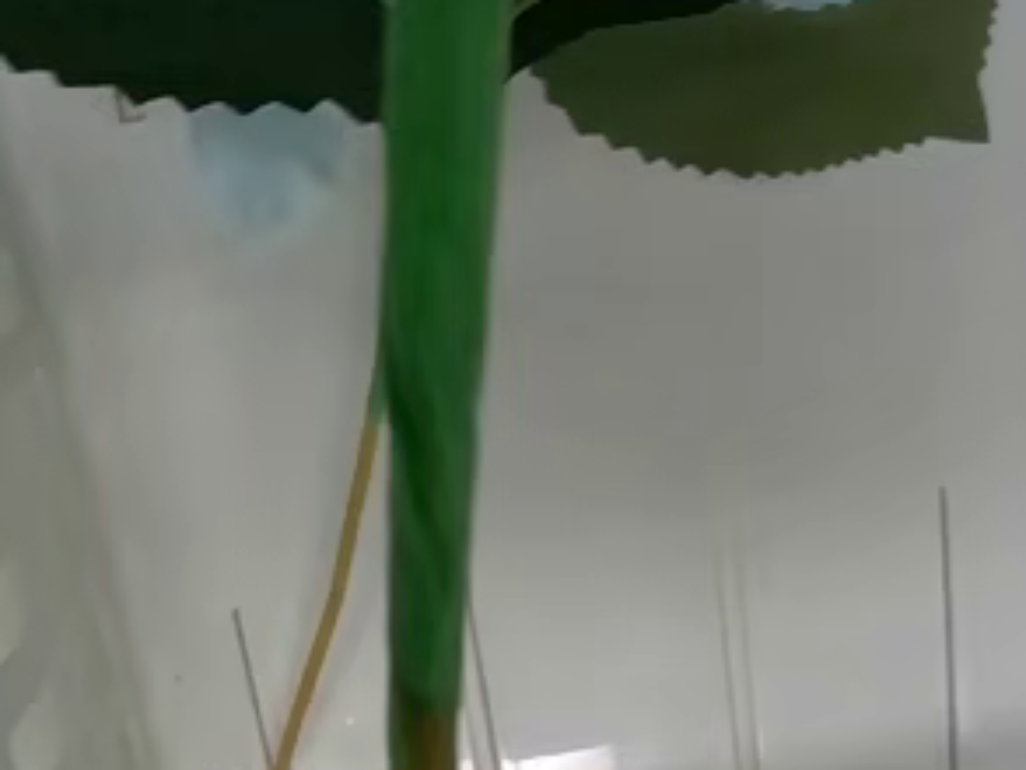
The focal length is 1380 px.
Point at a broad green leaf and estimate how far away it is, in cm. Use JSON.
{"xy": [751, 89], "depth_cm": 27.0}
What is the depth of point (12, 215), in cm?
27.3
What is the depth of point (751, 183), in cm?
28.0
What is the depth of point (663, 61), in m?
0.268
